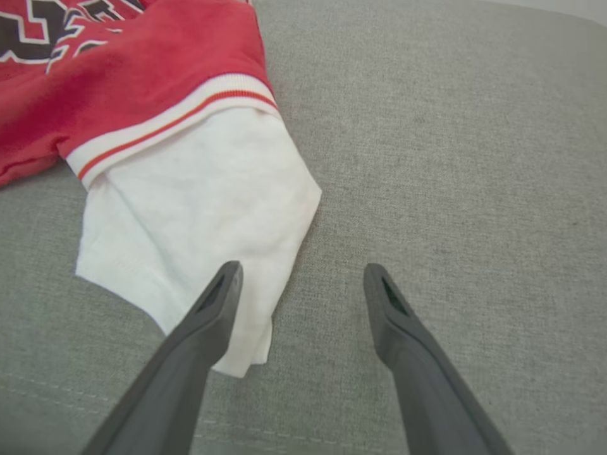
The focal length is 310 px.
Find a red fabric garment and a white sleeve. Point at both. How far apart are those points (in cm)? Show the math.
Red fabric garment: at (67, 70), depth ~ 13.1 cm
White sleeve: at (204, 203), depth ~ 12.2 cm
Difference in the image plane ~ 8.8 cm
Depth difference = 13.1 - 12.2 = 0.9 cm
Total distance = sqrt(difference in the image plane**2 + depth difference**2) = sqrt(8.8**2 + 0.9**2) = 8.8 cm
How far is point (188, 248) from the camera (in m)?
0.123
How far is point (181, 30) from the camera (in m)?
0.144
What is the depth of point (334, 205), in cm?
15.6
